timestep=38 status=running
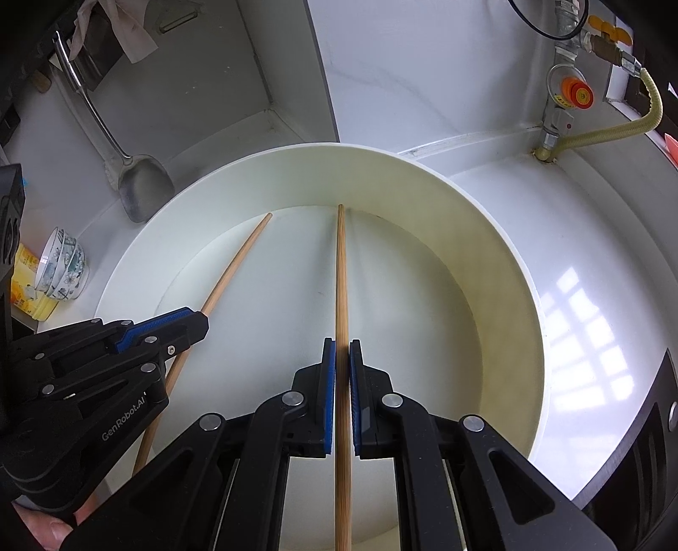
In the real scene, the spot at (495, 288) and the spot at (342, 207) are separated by 5.2 in, point to point.
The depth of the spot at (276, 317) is 6.7 in.
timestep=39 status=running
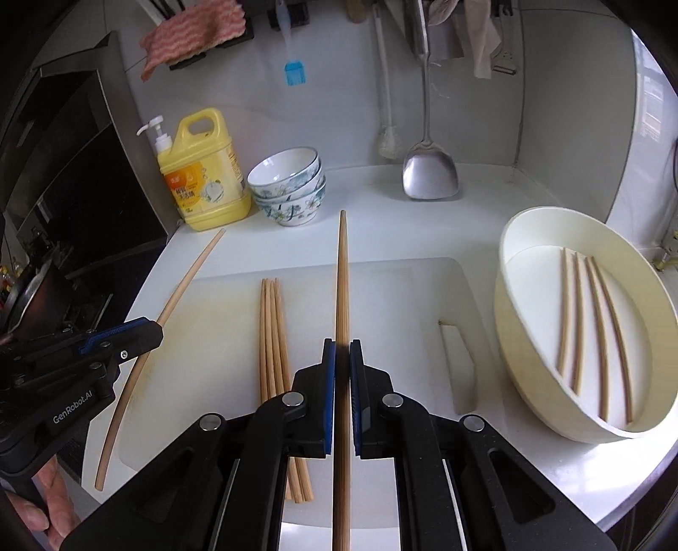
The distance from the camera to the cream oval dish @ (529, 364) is 5.8 in.
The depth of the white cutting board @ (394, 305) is 10.3 in.
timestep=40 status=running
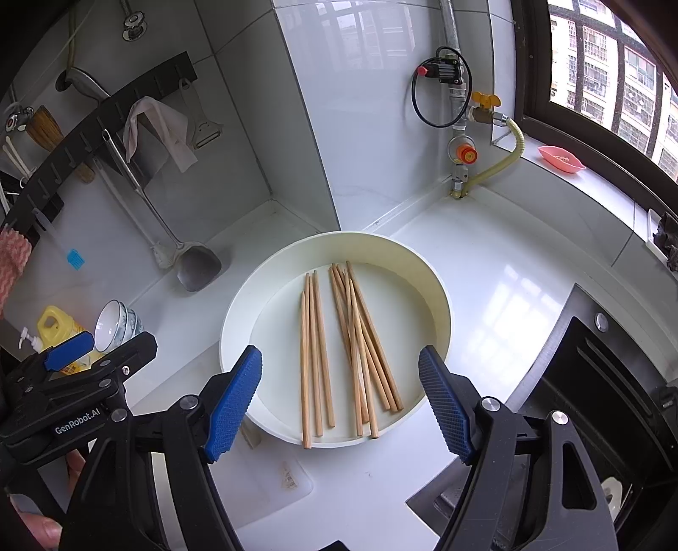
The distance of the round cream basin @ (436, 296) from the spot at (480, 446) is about 10.5 in.
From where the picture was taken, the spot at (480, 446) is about 2.3 in away.
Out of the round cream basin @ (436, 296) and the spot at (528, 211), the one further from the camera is the spot at (528, 211).
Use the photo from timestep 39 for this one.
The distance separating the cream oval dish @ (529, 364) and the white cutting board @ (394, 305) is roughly 5.8 in.
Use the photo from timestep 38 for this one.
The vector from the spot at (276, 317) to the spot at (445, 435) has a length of 5.2 in.
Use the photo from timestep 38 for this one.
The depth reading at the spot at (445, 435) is 2.6 in.
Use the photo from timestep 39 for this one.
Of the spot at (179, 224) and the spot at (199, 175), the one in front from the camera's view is the spot at (199, 175).
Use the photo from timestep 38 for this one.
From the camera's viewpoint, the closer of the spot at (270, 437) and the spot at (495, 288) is the spot at (270, 437).
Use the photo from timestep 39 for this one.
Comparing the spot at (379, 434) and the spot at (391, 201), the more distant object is the spot at (391, 201).
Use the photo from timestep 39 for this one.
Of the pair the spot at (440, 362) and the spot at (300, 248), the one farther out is the spot at (300, 248).
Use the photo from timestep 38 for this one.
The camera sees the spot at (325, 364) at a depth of 3.7 in.
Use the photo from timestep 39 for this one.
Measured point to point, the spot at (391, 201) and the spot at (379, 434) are 16.0 in apart.
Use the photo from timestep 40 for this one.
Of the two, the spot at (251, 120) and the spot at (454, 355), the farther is the spot at (251, 120).
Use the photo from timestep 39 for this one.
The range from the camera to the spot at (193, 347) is 10.1 in.
